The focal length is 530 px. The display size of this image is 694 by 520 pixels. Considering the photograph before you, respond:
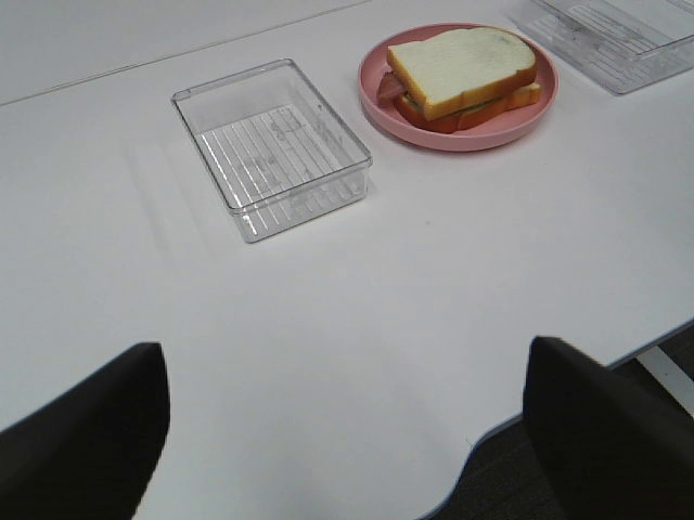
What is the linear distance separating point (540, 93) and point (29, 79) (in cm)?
59.8

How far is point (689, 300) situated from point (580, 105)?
0.824 feet

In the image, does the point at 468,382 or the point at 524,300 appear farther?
the point at 524,300

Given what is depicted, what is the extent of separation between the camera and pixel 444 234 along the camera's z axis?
46.9cm

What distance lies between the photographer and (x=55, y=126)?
59.5cm

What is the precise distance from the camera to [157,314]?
0.429m

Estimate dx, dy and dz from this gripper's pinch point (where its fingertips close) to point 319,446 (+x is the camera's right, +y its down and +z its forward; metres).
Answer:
(-0.017, 0.107, 0.233)

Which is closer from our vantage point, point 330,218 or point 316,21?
point 330,218

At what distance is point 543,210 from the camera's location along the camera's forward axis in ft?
1.581

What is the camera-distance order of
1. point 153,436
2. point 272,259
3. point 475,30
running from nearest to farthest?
point 153,436 < point 272,259 < point 475,30

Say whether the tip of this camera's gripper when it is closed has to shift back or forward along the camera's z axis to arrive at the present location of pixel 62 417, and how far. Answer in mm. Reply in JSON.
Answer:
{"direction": "back", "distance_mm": 36}

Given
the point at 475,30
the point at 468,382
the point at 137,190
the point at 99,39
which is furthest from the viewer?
the point at 99,39

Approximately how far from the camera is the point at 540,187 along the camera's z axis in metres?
0.501

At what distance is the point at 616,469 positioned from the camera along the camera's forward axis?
8.6 centimetres

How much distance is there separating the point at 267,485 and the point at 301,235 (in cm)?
20.9

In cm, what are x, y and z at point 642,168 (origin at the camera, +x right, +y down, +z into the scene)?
(28.2, -6.4, 51.2)

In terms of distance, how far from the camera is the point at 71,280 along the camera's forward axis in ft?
1.493

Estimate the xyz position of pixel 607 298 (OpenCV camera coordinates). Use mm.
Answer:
(204, 48, 418)

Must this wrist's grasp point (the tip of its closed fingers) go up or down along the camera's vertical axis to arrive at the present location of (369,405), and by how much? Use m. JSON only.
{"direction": "down", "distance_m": 0.086}

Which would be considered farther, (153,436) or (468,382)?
(468,382)

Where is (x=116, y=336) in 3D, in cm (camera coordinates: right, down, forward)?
(-17.7, 7.8, 41.7)

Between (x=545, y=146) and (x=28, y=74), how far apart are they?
0.615m

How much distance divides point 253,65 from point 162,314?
35.8 centimetres

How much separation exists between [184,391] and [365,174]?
0.765 ft

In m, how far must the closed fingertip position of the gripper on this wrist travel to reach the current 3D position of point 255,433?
0.269

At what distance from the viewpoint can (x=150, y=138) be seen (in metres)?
0.576

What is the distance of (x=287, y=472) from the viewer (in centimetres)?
34.4
